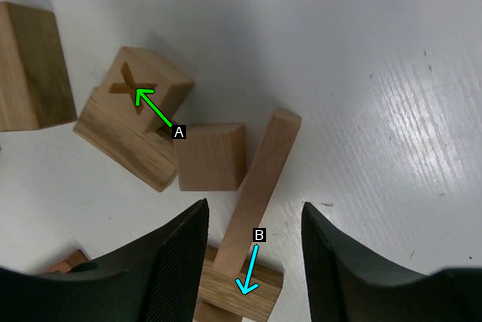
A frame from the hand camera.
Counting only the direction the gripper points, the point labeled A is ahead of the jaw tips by 4 cm.
